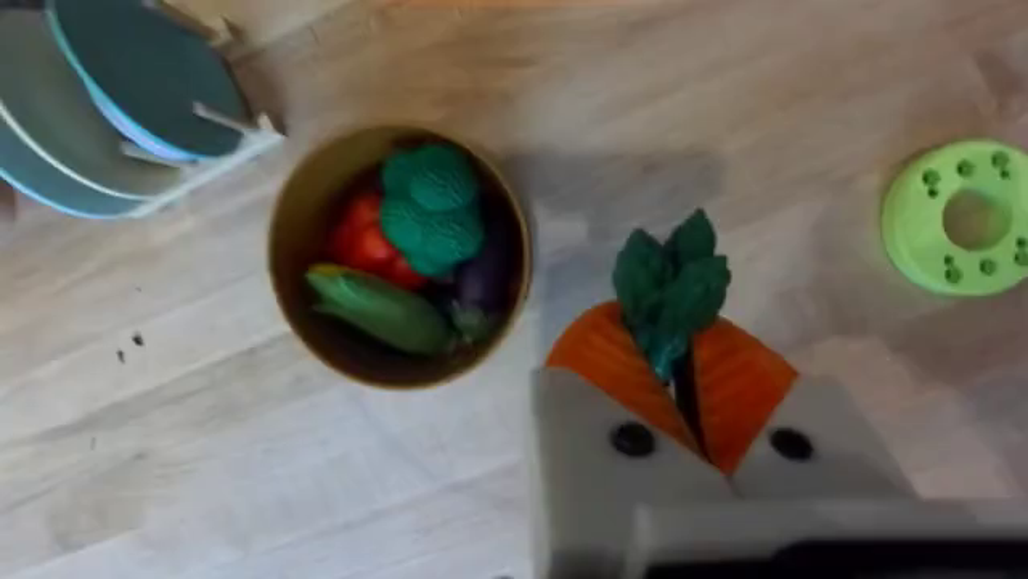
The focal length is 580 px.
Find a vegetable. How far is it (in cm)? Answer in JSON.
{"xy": [391, 312], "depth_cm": 32.8}
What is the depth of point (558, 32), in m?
0.38
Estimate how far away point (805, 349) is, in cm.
37.5
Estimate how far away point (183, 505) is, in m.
0.43
